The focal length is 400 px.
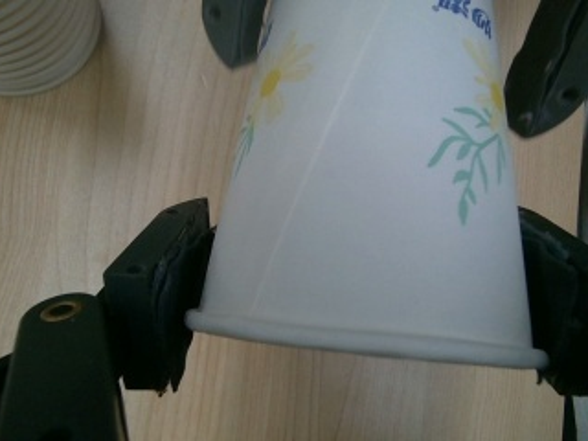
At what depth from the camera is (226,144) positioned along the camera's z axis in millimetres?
183

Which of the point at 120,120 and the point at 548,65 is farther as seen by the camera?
the point at 120,120

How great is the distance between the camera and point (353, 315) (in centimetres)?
5.3

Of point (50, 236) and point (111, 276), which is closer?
point (111, 276)

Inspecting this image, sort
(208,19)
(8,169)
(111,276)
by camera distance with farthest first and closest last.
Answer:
1. (8,169)
2. (208,19)
3. (111,276)

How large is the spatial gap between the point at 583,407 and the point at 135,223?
0.262 metres

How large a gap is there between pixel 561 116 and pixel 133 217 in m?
0.157

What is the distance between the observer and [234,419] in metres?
0.174

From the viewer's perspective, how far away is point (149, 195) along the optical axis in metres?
0.176

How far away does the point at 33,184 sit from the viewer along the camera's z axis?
0.552 ft

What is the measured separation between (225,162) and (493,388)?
171 millimetres

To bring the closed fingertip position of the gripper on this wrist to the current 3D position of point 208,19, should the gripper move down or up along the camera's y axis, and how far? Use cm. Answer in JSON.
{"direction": "up", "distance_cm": 5.4}

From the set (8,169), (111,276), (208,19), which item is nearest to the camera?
(111,276)

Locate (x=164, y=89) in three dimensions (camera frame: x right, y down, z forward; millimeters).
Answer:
(-58, -59, 180)

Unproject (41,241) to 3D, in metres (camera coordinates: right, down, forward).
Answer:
(-0.105, 0.009, 0.167)

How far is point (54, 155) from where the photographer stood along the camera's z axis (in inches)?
6.71

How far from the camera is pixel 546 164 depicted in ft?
0.694

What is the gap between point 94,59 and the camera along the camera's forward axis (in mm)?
177

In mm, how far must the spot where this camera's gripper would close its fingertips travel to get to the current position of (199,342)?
93

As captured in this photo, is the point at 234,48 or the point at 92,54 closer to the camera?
the point at 234,48

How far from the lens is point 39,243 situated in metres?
0.167

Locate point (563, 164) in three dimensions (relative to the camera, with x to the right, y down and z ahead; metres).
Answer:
(0.148, -0.031, 0.214)

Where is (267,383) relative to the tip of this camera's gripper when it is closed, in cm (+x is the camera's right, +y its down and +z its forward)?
(-2.4, 6.5, 6.4)

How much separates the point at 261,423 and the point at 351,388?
0.043 m

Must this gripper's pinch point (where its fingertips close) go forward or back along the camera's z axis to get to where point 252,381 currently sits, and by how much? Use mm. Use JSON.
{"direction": "forward", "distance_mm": 63}

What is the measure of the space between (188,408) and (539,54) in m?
0.176

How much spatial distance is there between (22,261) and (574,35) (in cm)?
19.6
